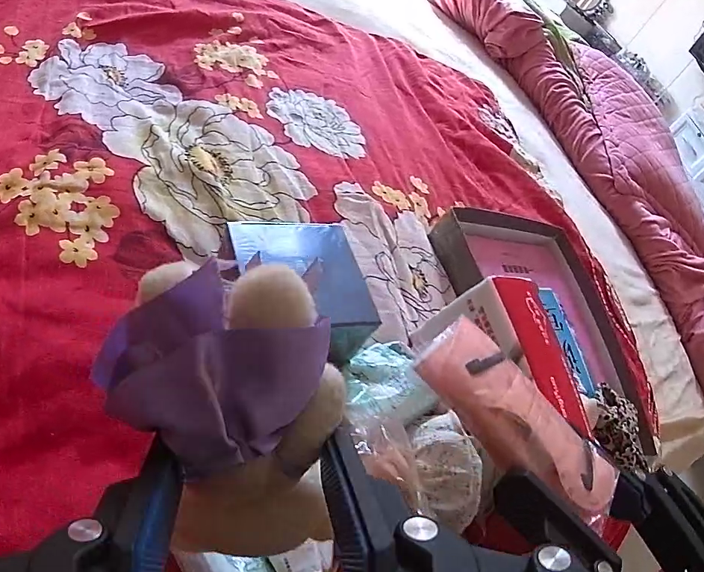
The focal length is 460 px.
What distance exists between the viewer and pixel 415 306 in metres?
0.36

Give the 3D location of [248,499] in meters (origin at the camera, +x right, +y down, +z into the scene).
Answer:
(-0.025, 0.056, 0.108)

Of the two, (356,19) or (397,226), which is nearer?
(397,226)

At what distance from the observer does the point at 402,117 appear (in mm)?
546

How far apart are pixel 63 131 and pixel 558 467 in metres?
0.37

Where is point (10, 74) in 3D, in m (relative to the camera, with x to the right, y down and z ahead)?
(-0.282, -0.197, 0.286)

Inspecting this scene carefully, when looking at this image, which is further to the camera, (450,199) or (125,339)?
(450,199)

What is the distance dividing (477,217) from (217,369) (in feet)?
1.30

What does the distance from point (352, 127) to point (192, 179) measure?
21.4 centimetres

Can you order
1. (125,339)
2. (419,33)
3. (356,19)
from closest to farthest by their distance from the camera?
(125,339) < (356,19) < (419,33)

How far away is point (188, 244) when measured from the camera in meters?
0.30

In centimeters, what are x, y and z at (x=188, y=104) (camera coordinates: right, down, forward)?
(-13.9, -16.6, 37.0)

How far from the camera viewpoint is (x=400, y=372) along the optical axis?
0.28 meters

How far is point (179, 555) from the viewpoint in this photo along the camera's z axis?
166mm

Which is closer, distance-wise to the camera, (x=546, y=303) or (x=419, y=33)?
(x=546, y=303)

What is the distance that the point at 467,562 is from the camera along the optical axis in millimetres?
68

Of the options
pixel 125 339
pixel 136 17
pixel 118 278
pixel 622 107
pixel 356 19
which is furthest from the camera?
pixel 622 107

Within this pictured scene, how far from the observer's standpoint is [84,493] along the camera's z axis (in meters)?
0.18

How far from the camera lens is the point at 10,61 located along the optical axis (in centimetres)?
29.2

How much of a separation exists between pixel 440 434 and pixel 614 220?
793mm

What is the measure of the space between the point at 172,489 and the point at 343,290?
0.563 ft

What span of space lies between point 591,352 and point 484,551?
48.9 cm

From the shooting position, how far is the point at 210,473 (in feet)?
0.32
